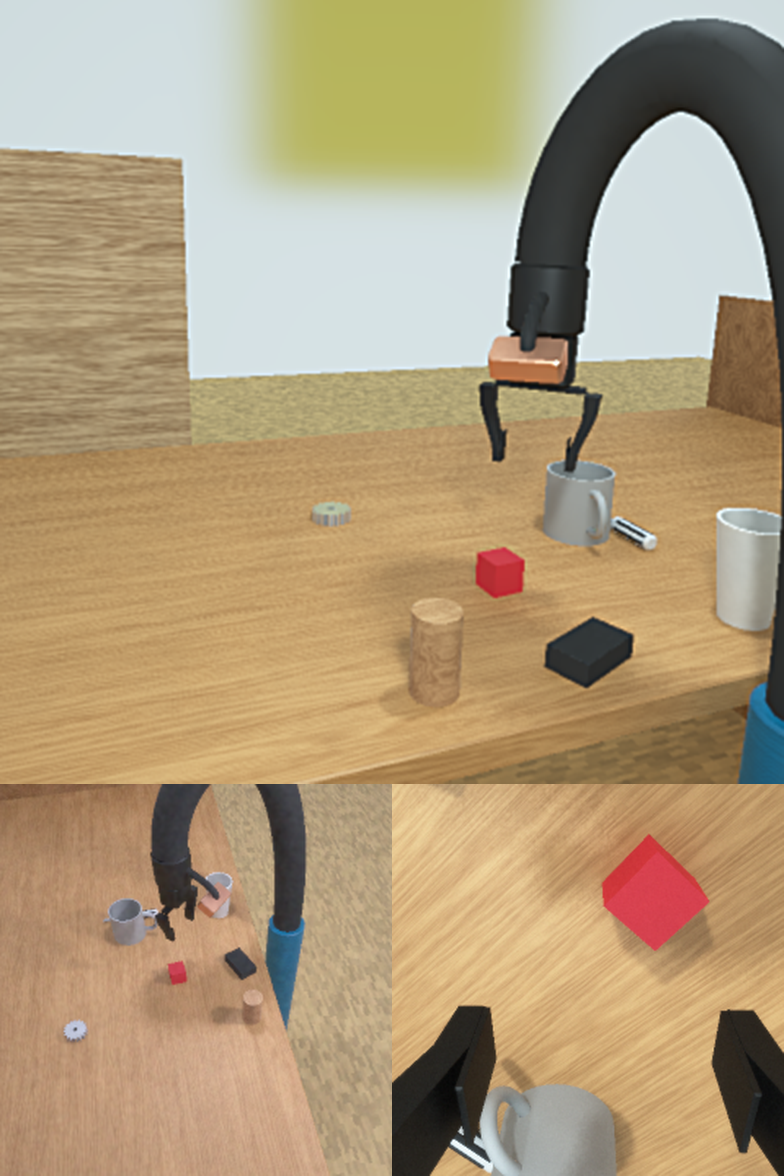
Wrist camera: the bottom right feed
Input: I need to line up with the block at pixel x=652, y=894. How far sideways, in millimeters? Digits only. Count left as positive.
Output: -25
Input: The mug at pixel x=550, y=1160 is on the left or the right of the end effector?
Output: left
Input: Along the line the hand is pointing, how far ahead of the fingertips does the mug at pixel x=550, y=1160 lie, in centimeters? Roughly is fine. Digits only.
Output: 7
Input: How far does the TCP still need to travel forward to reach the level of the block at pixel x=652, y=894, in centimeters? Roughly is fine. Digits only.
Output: 10
